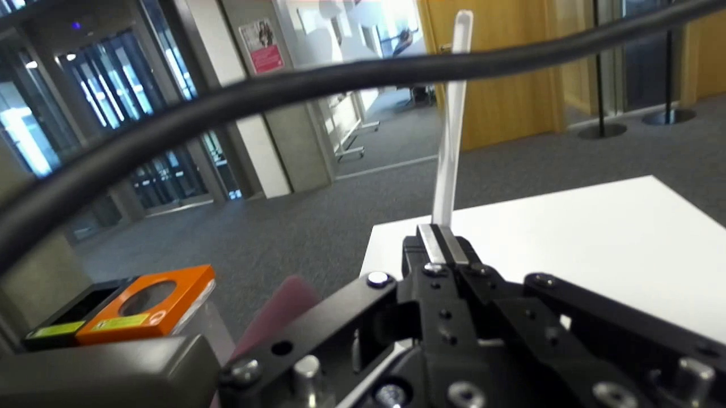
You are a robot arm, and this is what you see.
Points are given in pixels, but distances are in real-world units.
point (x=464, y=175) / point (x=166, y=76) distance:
328 centimetres
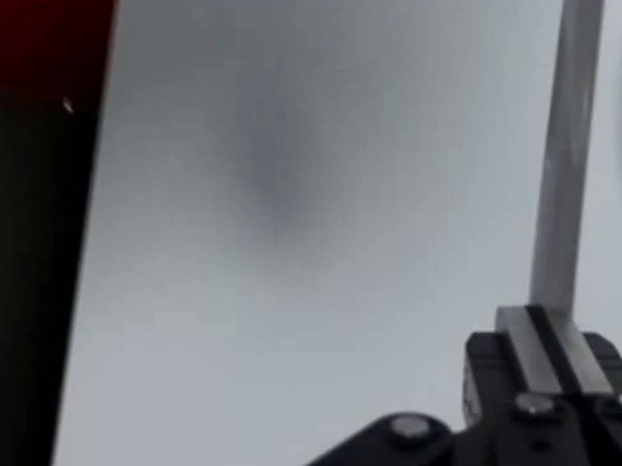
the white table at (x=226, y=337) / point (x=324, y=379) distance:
6 centimetres
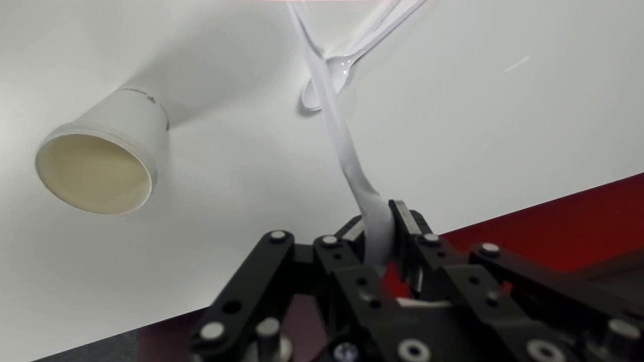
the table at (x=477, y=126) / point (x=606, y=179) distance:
22 centimetres
